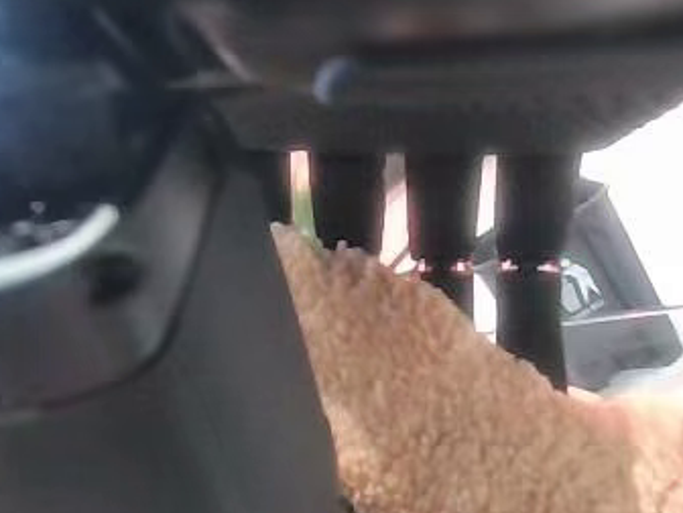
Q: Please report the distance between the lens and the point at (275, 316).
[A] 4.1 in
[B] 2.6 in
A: B
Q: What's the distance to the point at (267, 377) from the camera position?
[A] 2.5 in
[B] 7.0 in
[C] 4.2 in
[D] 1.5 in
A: A
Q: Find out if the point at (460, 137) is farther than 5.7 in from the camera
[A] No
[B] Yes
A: A
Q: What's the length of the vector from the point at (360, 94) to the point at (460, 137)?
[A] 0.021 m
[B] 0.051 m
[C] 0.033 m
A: A
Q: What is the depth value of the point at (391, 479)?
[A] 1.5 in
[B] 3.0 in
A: B
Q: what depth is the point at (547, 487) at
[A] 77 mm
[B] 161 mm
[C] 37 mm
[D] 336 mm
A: A
